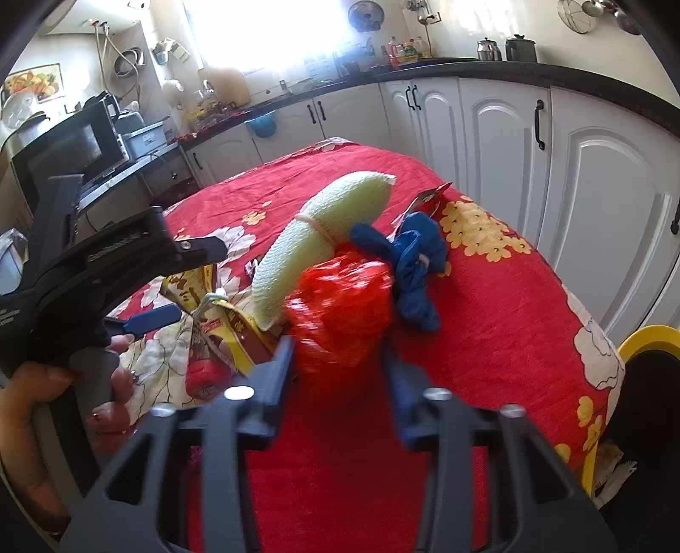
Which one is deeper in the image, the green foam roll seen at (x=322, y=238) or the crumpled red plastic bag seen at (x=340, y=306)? The green foam roll
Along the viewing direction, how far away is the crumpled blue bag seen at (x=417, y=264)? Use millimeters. About 169 millimeters
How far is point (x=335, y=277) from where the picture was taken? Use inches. About 4.6 inches
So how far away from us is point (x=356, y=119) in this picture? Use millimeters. About 1376 millimeters
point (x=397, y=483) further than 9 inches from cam No
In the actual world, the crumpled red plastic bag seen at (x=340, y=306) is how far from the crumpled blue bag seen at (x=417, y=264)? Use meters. About 0.084 meters
